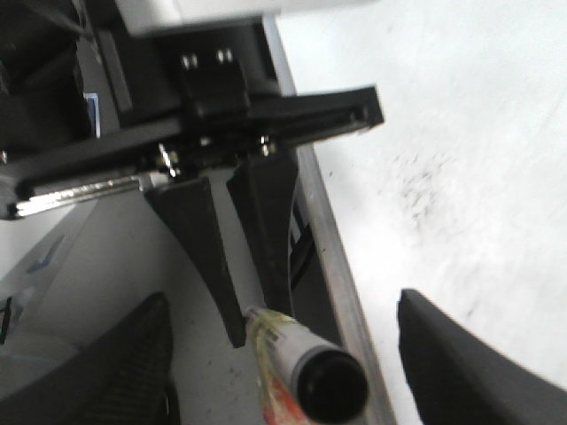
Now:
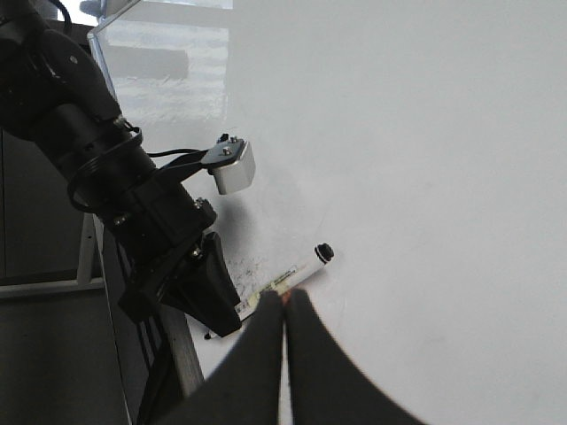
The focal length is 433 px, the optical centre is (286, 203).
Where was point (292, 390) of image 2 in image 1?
on the gripper
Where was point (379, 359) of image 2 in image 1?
out of view
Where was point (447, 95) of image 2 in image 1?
out of view
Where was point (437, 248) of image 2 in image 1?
out of view
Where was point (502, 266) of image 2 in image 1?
out of view
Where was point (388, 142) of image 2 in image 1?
out of view
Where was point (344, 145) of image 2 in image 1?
out of view
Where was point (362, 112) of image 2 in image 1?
out of view
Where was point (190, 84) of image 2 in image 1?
out of view
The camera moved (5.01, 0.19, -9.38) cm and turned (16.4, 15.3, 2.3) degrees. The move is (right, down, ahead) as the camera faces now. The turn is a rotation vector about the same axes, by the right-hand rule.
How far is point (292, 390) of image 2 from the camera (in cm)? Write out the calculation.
Match in image 1: it moves with the camera, so can't triangulate
Estimated depth ~ 8.0 cm
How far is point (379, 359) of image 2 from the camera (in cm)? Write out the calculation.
Match in image 1: out of view, so can't triangulate
Estimated depth ~ 30.7 cm
